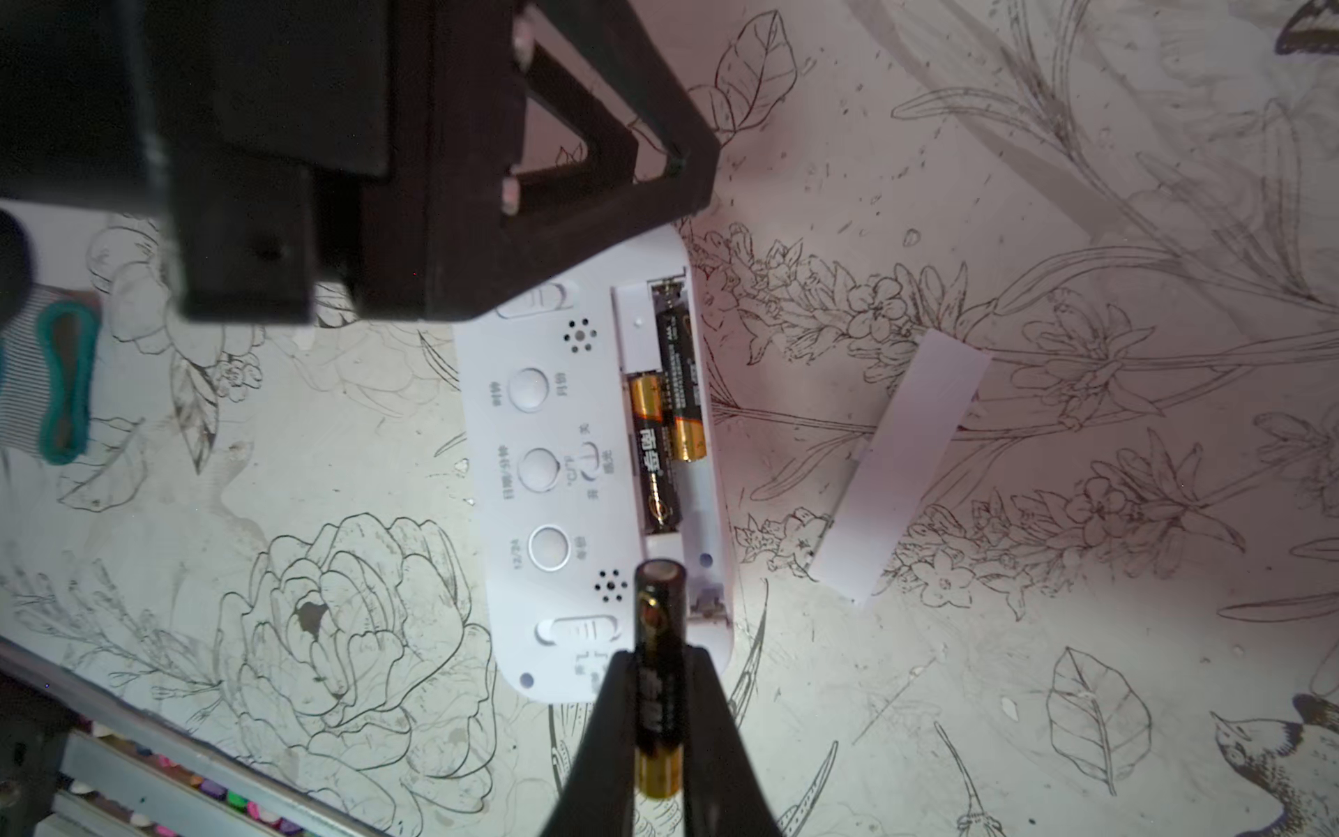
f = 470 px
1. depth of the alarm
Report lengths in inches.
5.5 inches
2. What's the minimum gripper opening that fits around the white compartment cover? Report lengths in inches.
1.0 inches
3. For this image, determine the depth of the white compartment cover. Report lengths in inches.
6.8 inches
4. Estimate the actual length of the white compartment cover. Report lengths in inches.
3.8 inches
